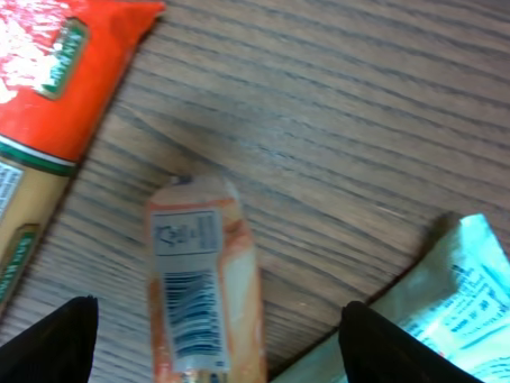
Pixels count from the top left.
How far is the teal packet at (461, 304) beyond where the jaws currently end, along the gripper axis? Use a full sentence.
Along the gripper's pointing direction, the teal packet at (461, 304) lies ahead of the fingertips by 2.2 cm.
Under 2 cm from my fingertips to the small barcode at (191, 298)? Yes or no?
yes
Lateral shift needed to align the end effector with the teal packet at (461, 304)? Use a full sentence.
The sideways correction needed to align the end effector with the teal packet at (461, 304) is 8.1 cm to the right.
